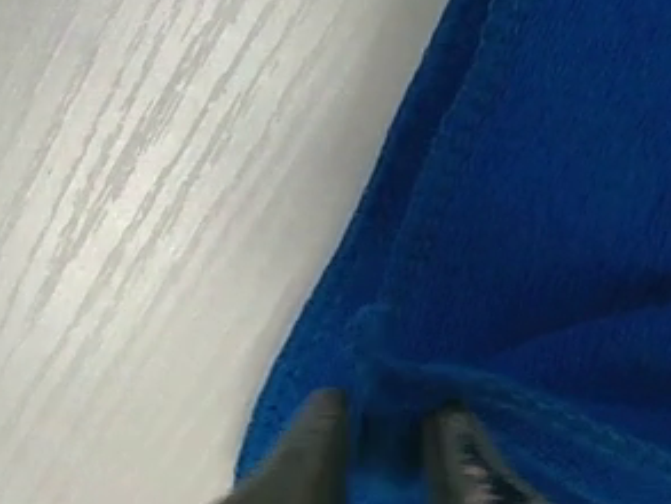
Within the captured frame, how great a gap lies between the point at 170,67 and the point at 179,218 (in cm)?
2.8

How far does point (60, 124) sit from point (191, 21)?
3.1 cm

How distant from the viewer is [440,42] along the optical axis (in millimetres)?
178

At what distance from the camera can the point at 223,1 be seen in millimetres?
180

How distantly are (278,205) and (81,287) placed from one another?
0.137ft

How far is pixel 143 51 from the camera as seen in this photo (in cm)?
18.3

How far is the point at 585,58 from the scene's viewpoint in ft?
0.572

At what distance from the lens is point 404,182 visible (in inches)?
7.24

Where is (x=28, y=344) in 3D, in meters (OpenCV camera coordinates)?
(-0.060, 0.018, 0.198)

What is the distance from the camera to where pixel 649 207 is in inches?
7.07

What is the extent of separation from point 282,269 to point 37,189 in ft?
0.158

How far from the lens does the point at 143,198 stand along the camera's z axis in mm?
189

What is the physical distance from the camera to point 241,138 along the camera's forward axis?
186mm

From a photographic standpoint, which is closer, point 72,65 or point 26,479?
point 72,65

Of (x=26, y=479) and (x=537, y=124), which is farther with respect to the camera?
(x=26, y=479)

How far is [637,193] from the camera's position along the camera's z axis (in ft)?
0.588

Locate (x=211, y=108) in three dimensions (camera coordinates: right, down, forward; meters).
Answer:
(-0.022, -0.026, 0.185)

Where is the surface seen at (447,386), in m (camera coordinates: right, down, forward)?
(0.021, 0.025, 0.180)
